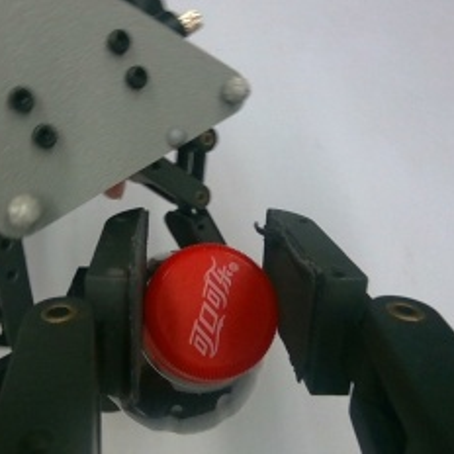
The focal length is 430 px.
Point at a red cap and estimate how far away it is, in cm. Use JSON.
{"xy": [208, 312], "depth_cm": 10.6}
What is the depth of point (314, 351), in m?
0.097
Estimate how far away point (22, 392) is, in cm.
6.6
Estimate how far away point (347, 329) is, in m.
0.095
